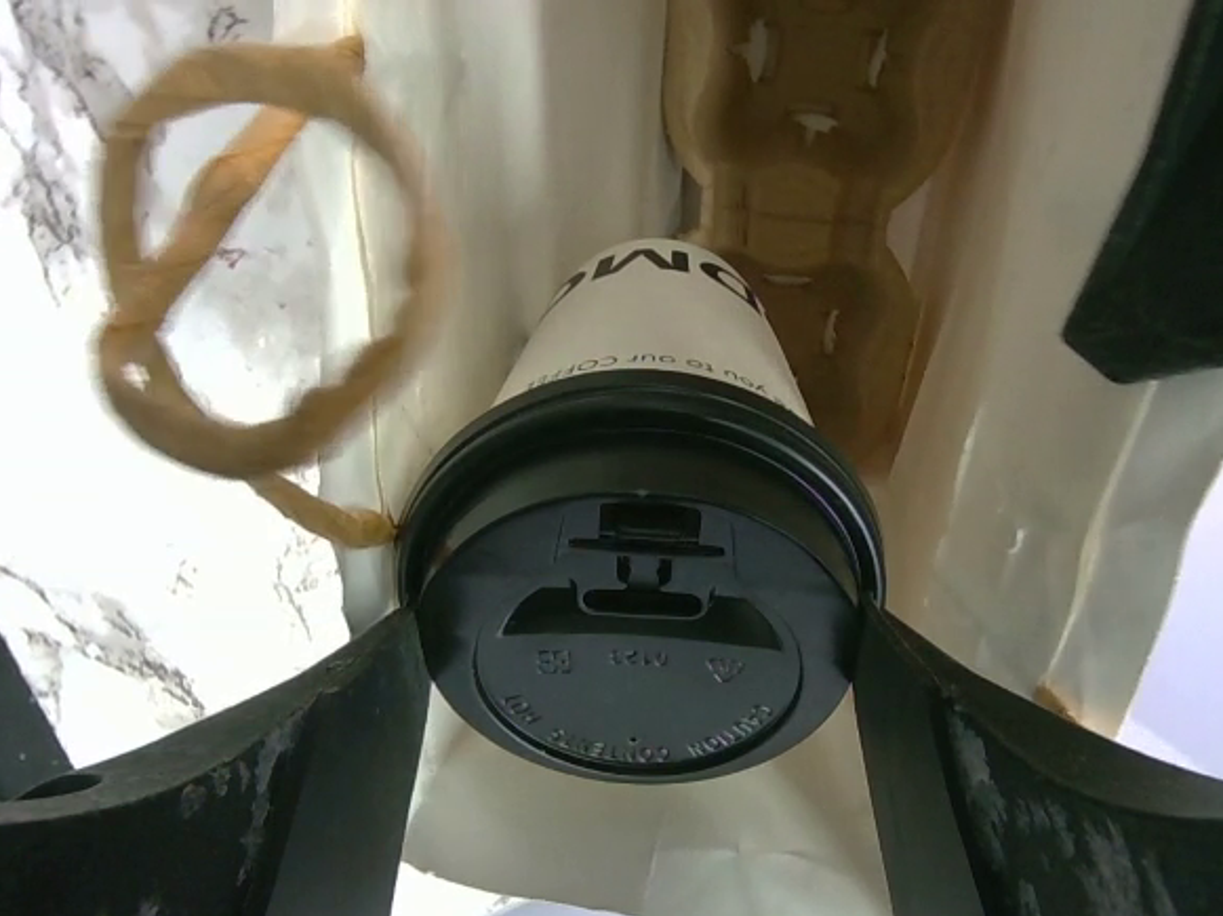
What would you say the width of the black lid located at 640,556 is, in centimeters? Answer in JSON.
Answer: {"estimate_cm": 8.4}
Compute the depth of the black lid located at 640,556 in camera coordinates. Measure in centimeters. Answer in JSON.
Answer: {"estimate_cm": 12.9}
